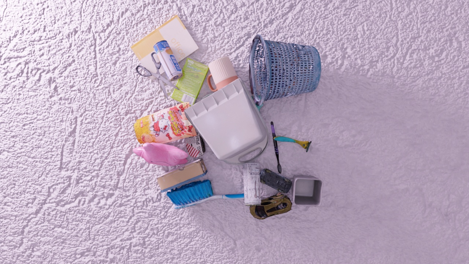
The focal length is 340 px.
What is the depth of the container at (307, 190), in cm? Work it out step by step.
Opposite edges: (307, 175), (307, 205)
Real span ≈ 10.2 cm
Span in pixels = 205 − 175 = 30 px
Distance = focal length × real span ÷ span in pixels = 340 × 10.2 ÷ 30 = 115.6 cm
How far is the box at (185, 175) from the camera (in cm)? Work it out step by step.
Opposite edges: (159, 185), (205, 165)
Real span ≈ 17.6 cm
Span in pixels = √((205 − 159)² + (185 − 165)²) = 50 px
Distance = focal length × real span ÷ span in pixels = 340 × 17.6 ÷ 50 = 119.7 cm
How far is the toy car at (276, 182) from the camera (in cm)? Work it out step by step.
Opposite edges: (260, 173), (290, 188)
Real span ≈ 12.0 cm
Span in pixels = √((290 − 260)² + (188 − 173)²) = 34 px
Distance = focal length × real span ÷ span in pixels = 340 × 12.0 ÷ 34 = 120.0 cm
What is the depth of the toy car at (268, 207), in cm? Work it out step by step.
Opposite edges: (251, 214), (289, 198)
Real span ≈ 14.5 cm
Span in pixels = √((289 − 251)² + (214 − 198)²) = 41 px
Distance = focal length × real span ÷ span in pixels = 340 × 14.5 ÷ 41 = 120.2 cm
